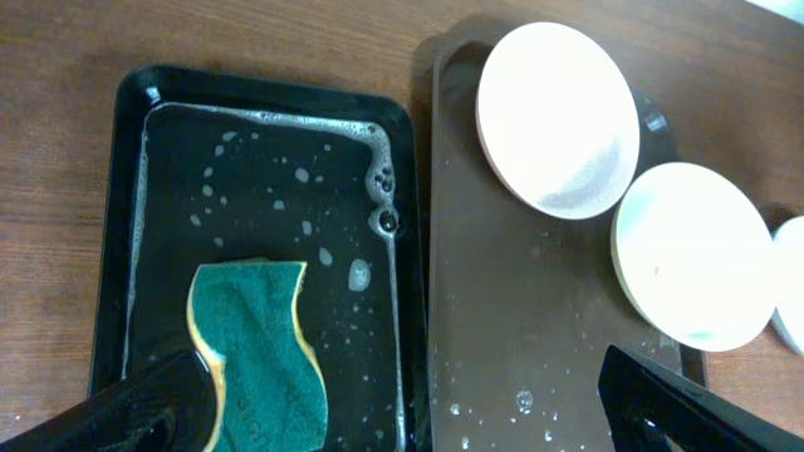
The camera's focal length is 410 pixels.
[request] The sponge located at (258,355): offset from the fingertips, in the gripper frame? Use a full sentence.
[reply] Move the gripper 8.9 centimetres left, 11.0 centimetres down and 11.9 centimetres forward.
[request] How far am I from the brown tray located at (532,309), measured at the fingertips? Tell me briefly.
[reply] I estimate 28.6 centimetres.
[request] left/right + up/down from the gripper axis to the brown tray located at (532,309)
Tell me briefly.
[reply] It's 11.2 centimetres right and 14.8 centimetres down.
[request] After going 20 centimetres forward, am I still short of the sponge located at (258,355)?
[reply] No
